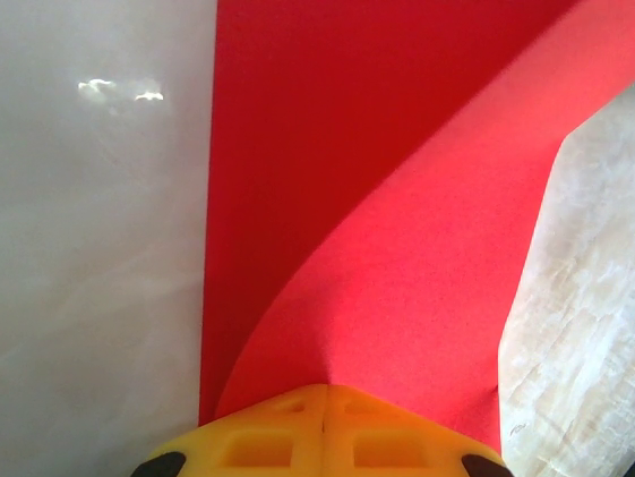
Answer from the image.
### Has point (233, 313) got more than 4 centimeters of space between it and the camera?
yep

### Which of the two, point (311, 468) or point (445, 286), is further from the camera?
Point (445, 286) is the more distant one.

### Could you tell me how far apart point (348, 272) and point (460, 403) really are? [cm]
Roughly 6.7 centimeters in a straight line.

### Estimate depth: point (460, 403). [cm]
Close to 12.2 centimeters.

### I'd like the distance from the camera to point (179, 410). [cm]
Its depth is about 6.5 centimeters.

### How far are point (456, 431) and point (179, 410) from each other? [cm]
Roughly 9.2 centimeters.

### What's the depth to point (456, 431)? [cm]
It's roughly 12.7 centimeters from the lens.

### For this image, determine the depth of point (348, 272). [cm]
Somewhere near 7.9 centimeters.

